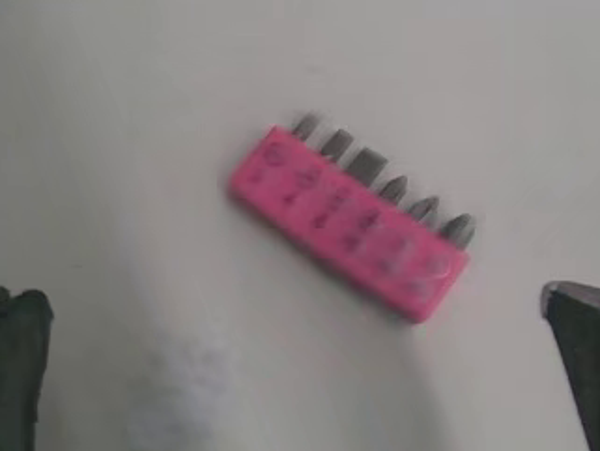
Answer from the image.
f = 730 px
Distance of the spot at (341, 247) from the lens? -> 0.144 meters.
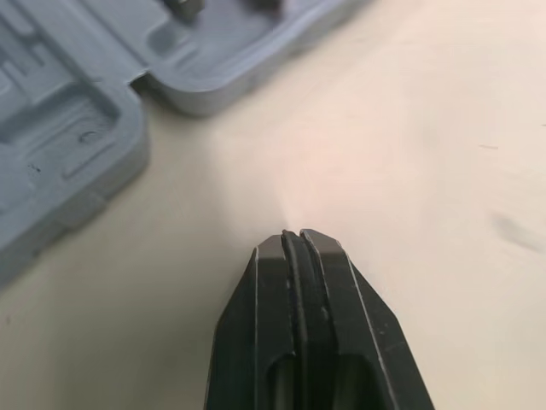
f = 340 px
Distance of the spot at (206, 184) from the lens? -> 0.124 meters.
